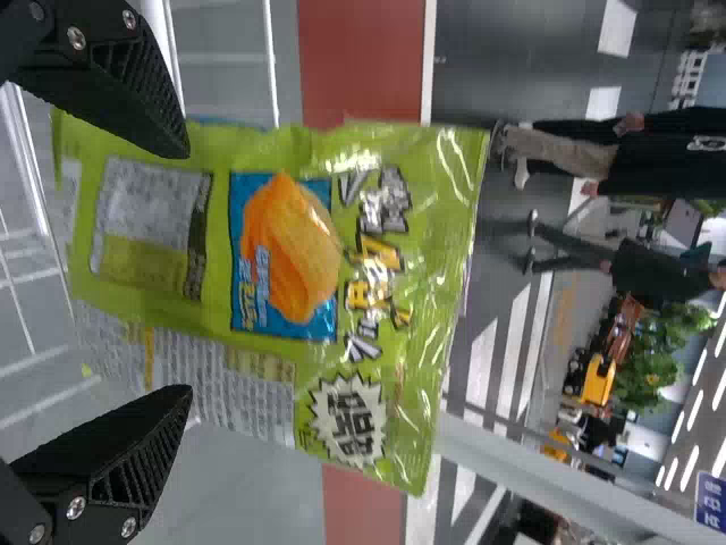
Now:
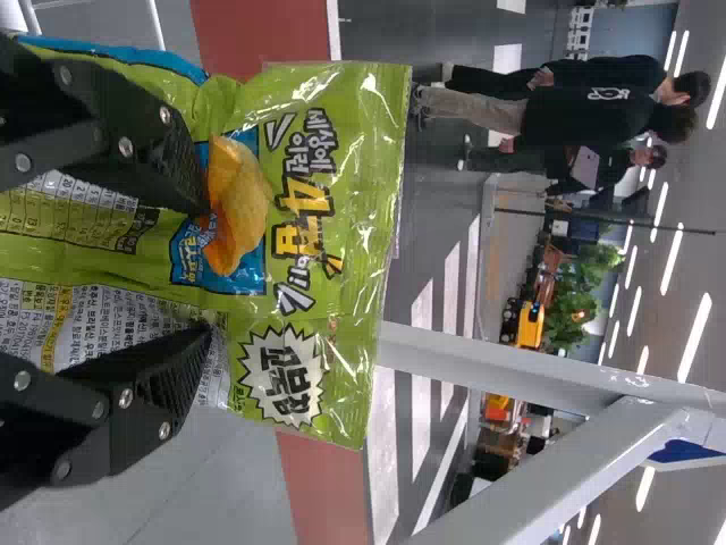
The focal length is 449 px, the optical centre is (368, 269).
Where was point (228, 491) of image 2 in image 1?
[269, 500]
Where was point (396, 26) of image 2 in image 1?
[490, 67]
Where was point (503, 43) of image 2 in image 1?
[600, 86]
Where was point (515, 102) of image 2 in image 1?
[605, 147]
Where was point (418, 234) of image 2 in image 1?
[487, 272]
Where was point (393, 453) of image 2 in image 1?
[434, 491]
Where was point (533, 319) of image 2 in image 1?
[602, 374]
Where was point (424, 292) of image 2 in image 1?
[488, 330]
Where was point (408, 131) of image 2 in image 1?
[490, 169]
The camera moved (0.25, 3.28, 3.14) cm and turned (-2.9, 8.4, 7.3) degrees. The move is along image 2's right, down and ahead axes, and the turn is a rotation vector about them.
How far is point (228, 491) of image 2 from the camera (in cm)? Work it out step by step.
In image 1: (269, 500)
Lens distortion: small
With the camera's turn undone = (269, 500) rotated by (2.9, -8.4, -7.3) degrees = (231, 495)
Shift in y = 495 - 491 = 4 px, too small to triangulate
Estimated depth ≈ 195.2 cm
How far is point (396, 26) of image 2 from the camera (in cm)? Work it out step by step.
In image 1: (490, 67)
Lens distortion: small
With the camera's turn undone = (490, 67) rotated by (2.9, -8.4, -7.3) degrees = (396, 35)
Shift in y = 35 - 26 = 9 px, too small to triangulate
Estimated depth ≈ 278.2 cm
